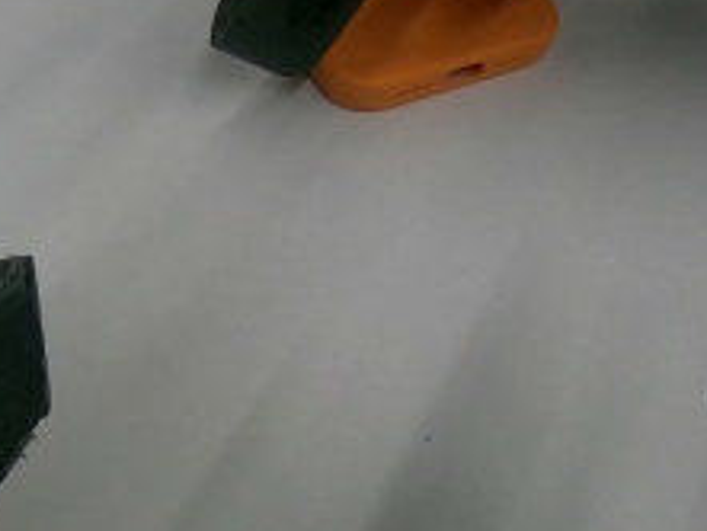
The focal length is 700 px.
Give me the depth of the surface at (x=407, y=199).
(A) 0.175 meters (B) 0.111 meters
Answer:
A
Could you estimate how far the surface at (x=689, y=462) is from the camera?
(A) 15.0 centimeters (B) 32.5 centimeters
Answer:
A
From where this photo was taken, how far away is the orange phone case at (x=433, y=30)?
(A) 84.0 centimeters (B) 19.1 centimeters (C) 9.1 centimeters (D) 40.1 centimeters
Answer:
B
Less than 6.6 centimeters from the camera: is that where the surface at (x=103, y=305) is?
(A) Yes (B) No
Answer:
B
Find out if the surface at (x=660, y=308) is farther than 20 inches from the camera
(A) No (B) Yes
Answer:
A
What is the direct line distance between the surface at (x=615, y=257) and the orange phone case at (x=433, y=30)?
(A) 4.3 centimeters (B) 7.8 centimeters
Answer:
B
